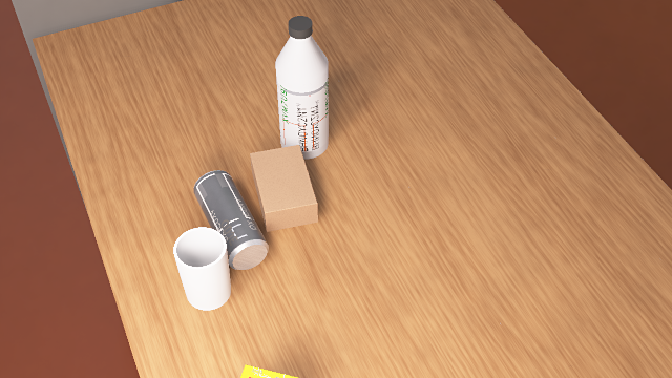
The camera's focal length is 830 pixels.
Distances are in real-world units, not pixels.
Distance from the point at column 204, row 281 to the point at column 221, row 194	13.9 centimeters
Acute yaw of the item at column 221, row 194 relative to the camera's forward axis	26 deg
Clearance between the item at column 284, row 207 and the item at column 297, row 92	0.9 centimeters
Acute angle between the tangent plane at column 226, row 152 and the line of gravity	90 deg
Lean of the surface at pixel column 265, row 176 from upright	90 deg
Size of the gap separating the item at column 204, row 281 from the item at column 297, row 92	21.4 centimeters
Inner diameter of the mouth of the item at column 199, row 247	5.3 centimeters
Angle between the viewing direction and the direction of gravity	41 deg
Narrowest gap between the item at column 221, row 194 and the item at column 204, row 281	0.6 centimeters
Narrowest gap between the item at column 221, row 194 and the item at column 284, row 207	1.3 centimeters
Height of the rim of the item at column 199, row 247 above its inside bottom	8.6 centimeters
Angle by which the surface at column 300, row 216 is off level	90 deg
